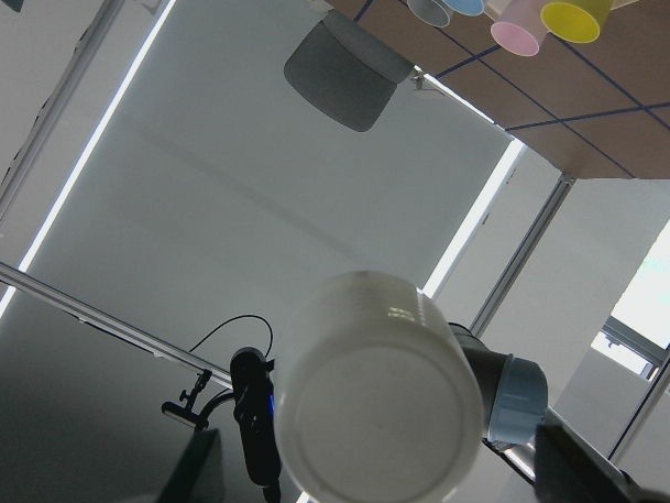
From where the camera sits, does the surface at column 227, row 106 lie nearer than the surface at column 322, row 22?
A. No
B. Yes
A
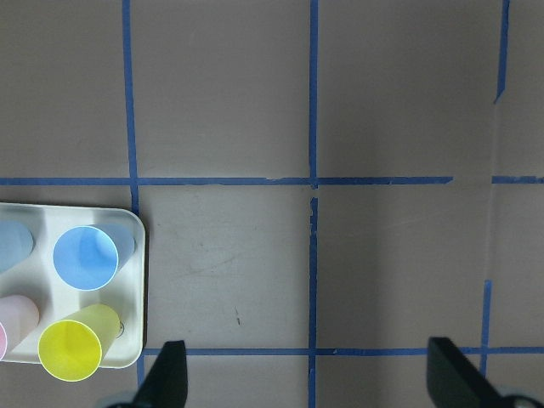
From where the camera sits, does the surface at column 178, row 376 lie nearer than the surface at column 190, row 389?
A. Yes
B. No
A
